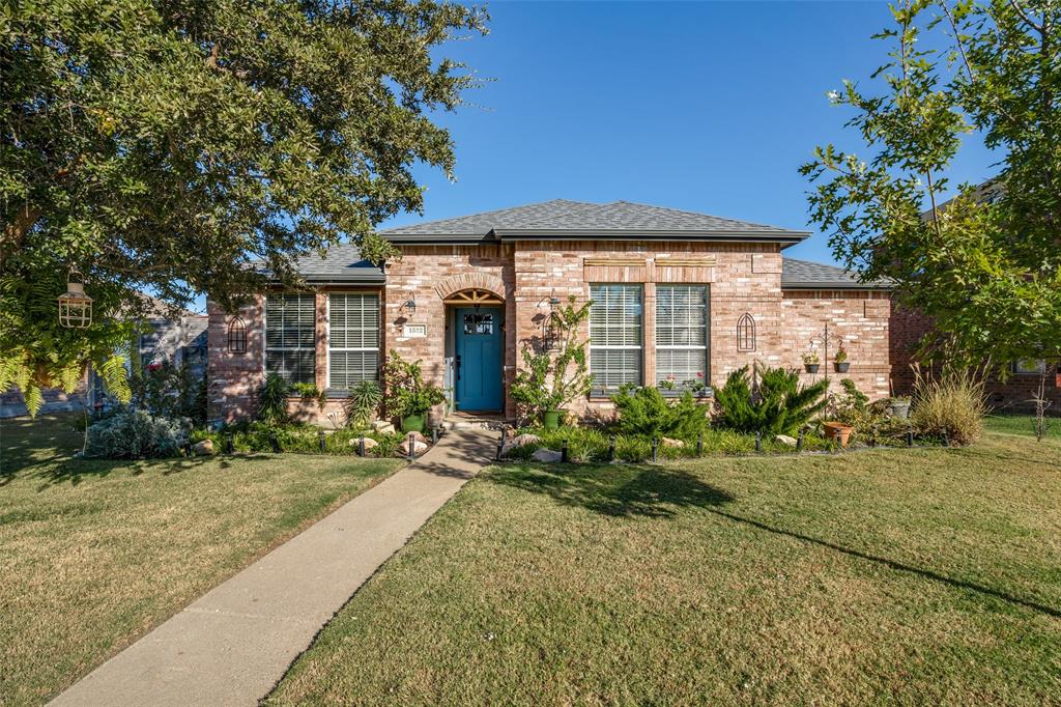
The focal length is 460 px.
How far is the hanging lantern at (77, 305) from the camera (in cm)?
341.9
